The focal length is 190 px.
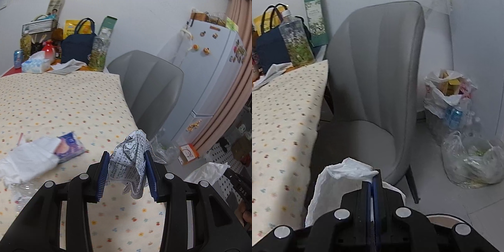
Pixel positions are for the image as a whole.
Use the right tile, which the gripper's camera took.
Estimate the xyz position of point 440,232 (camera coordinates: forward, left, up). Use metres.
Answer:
(0.073, -0.028, -0.047)

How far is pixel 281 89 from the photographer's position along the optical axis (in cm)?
51.7

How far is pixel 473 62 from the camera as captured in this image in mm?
925

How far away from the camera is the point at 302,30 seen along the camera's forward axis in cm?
59.7

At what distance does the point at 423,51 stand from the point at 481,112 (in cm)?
50.8

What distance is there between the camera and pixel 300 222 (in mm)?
231

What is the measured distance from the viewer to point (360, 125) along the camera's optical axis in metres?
0.805

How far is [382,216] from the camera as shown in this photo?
0.080 meters

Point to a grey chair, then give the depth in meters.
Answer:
[378,86], 0.691 meters

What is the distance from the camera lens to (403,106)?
499 millimetres

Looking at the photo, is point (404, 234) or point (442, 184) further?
point (442, 184)

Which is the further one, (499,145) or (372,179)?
(499,145)

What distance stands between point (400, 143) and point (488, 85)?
0.636m

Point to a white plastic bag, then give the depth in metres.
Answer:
(331, 187), 0.122 metres

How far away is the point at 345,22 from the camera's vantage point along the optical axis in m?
0.703

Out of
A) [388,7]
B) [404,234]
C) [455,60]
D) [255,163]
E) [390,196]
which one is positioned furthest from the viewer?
[455,60]

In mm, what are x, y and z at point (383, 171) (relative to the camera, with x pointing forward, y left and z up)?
(592, -18, -142)

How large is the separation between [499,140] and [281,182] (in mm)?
939

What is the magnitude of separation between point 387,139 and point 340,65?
1.144ft
